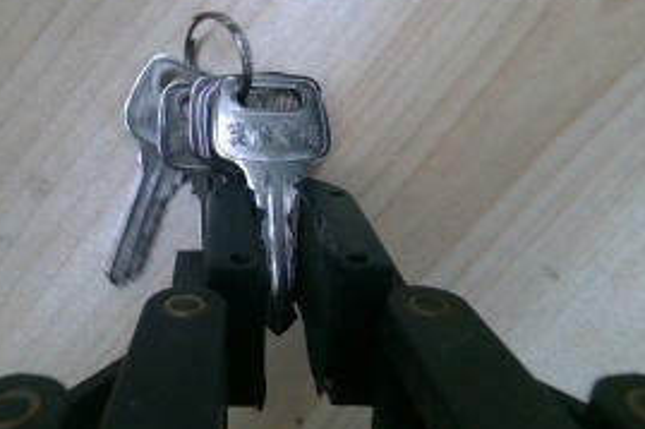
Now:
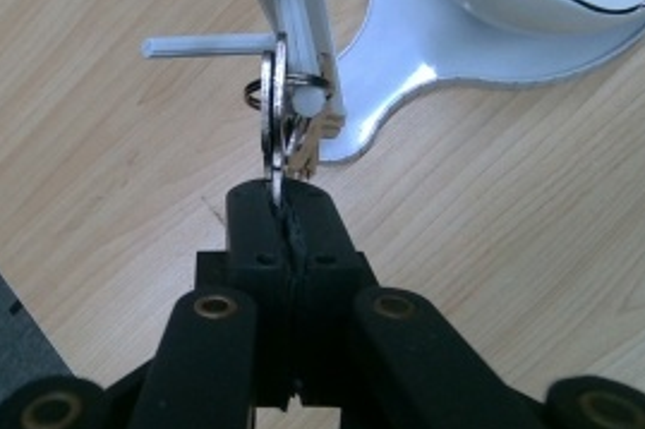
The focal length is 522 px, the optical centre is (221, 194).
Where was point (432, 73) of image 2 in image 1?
out of view
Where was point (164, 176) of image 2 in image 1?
out of view
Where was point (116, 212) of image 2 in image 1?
out of view
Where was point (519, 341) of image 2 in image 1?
[377, 117]
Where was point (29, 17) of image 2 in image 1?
out of view
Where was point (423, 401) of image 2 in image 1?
on the gripper
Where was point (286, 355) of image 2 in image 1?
on the gripper
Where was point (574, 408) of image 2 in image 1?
on the gripper
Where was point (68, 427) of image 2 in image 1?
on the gripper
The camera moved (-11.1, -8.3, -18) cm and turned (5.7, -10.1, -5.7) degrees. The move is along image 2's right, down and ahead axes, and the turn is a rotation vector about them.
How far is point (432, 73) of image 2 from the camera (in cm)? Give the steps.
Match in image 1: out of view, so can't triangulate
Depth ≈ 30.0 cm
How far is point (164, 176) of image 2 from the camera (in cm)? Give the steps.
Match in image 1: out of view, so can't triangulate
Depth ≈ 35.2 cm
